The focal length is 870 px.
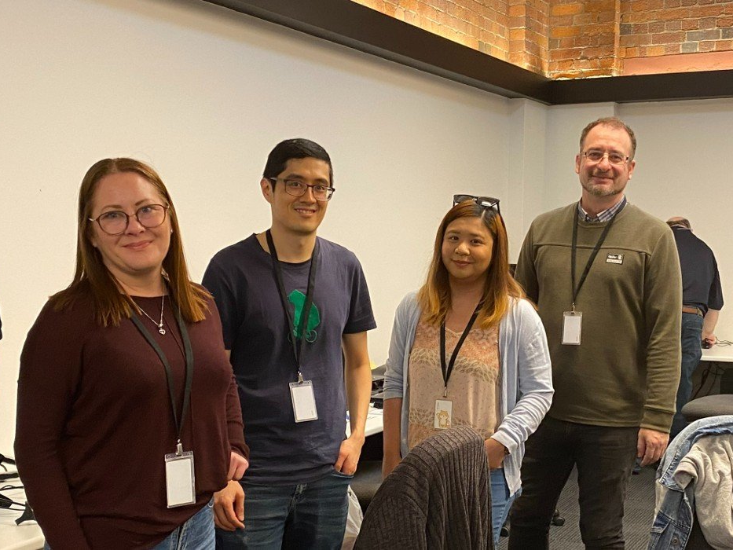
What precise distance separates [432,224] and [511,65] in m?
1.28

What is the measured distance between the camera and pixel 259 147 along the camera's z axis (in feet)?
13.2

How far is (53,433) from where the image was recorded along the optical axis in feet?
5.12

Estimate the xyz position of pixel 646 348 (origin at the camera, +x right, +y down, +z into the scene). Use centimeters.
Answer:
(87, 23, 268)

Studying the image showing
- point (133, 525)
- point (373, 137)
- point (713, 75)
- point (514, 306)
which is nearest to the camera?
point (133, 525)

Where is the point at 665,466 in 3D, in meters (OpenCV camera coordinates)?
(0.85, 0.55, 2.47)

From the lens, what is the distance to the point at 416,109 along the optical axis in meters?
5.22

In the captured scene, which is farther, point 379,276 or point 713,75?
point 713,75

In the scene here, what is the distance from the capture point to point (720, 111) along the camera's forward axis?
20.5 feet

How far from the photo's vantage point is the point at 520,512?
273cm

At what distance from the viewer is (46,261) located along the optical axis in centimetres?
308

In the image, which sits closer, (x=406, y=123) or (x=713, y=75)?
(x=406, y=123)

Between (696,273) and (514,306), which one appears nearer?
(514,306)

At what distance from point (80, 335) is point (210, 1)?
7.79ft

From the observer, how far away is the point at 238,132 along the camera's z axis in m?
3.89

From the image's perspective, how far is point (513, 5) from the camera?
253 inches

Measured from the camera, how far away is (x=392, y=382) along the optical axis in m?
2.45

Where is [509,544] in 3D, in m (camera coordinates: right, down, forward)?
(0.45, 0.85, 2.75)

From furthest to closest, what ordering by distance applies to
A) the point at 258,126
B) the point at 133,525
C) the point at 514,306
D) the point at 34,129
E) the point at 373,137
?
the point at 373,137
the point at 258,126
the point at 34,129
the point at 514,306
the point at 133,525

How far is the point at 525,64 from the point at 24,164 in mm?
4433

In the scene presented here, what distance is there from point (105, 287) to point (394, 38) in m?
3.30

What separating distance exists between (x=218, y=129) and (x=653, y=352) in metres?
2.09

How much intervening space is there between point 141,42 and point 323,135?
1.22 metres
